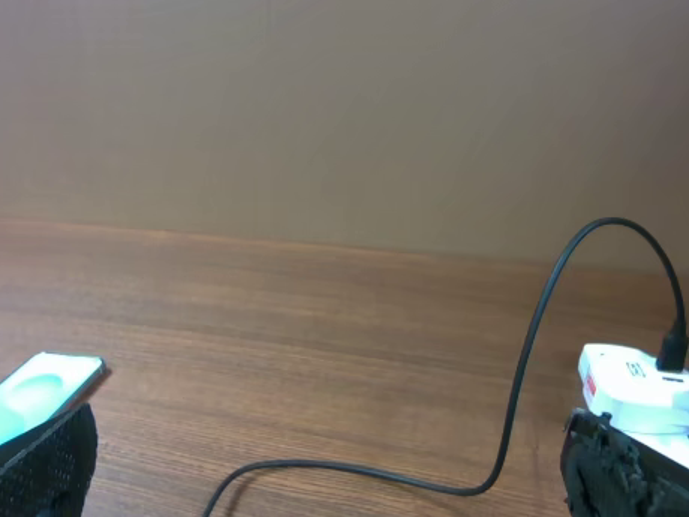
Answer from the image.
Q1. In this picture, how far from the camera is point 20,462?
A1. Approx. 2.8 in

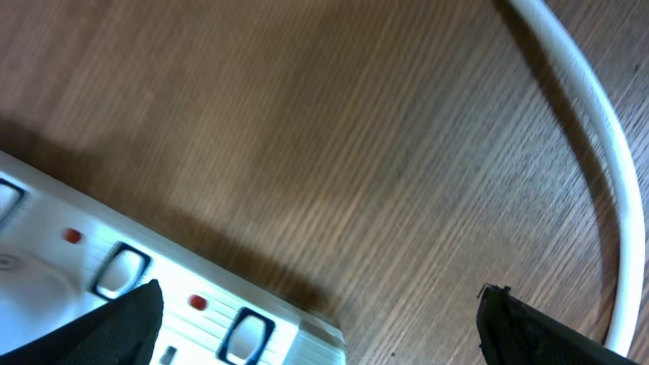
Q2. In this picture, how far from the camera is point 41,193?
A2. Approx. 4.9 in

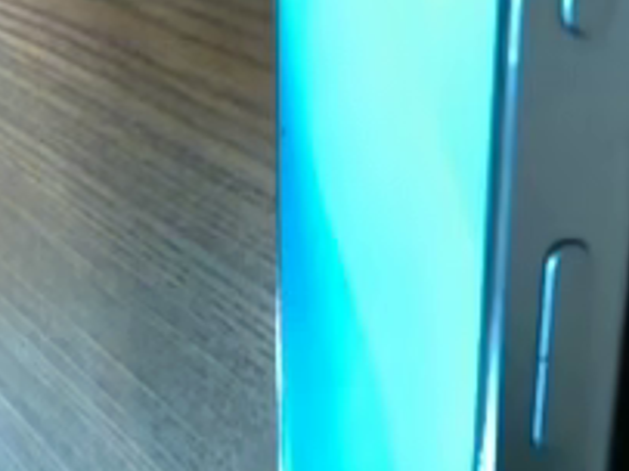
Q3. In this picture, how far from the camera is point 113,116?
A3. Approx. 6.3 in

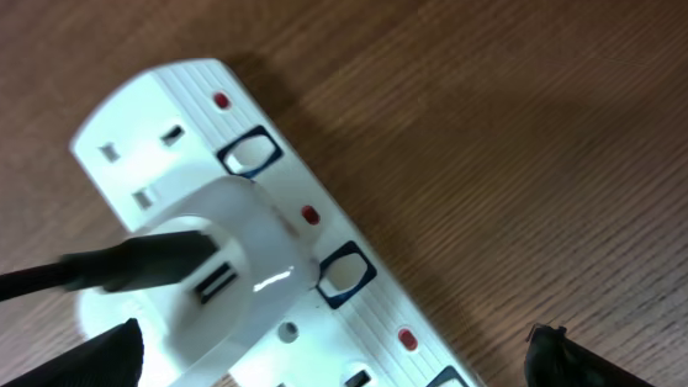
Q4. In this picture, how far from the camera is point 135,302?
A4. Approx. 4.4 in

